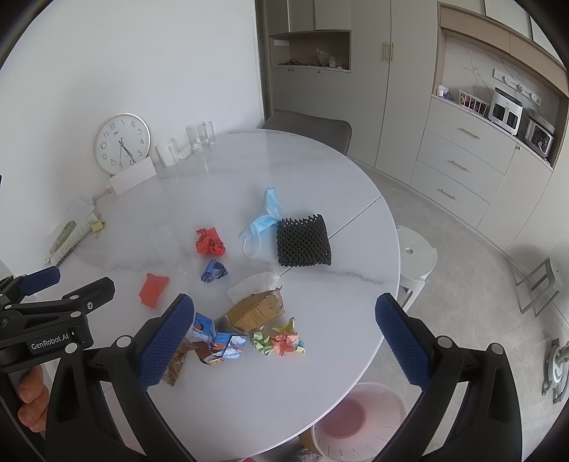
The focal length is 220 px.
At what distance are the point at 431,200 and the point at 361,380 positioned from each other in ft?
5.440

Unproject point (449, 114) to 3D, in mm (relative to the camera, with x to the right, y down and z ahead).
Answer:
(1274, -921, 1137)

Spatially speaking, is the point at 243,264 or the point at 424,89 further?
the point at 424,89

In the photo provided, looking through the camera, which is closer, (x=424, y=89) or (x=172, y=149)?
(x=172, y=149)

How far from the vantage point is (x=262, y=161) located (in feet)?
2.405

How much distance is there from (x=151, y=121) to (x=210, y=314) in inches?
31.33

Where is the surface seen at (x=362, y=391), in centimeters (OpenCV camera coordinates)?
(23.0, 45.7, 48.7)

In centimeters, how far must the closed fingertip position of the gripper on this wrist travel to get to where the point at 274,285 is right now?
27.9

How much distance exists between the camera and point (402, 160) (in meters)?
1.729

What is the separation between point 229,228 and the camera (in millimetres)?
519

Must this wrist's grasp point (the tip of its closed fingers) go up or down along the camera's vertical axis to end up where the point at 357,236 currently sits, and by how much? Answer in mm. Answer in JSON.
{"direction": "up", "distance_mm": 33}

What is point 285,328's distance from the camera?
0.318 m

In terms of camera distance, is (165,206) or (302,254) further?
(165,206)

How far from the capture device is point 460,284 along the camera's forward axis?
44.70 inches

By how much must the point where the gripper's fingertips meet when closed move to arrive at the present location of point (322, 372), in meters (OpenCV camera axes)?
(0.060, 0.182, 0.164)

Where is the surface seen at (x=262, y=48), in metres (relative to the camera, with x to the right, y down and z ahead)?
(-0.263, -2.304, 1.988)

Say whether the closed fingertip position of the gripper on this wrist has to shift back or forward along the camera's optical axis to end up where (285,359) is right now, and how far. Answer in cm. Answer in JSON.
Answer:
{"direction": "forward", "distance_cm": 18.3}

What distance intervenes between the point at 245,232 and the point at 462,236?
6.076 feet

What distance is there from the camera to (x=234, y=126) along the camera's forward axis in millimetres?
1004

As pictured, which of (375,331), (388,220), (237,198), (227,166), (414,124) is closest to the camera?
(375,331)

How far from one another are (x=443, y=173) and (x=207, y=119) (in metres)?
1.813

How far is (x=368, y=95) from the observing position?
159.5 centimetres

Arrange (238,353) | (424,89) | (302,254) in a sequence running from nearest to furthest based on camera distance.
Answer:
(238,353)
(302,254)
(424,89)

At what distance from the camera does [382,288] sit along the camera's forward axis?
38.9 cm

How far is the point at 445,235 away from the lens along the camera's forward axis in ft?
4.726

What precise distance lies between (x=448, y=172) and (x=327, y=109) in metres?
1.376

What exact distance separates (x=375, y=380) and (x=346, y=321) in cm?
80.5
